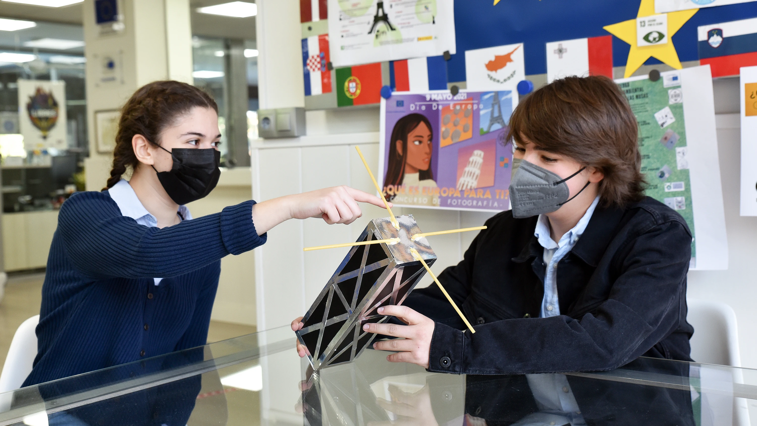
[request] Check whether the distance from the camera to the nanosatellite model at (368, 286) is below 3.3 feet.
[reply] nope
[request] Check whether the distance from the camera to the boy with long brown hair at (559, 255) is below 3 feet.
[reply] nope
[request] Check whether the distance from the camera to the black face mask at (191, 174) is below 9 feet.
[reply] yep
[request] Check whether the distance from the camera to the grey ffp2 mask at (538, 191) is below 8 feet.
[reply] yep
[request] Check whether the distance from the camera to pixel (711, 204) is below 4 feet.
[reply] nope
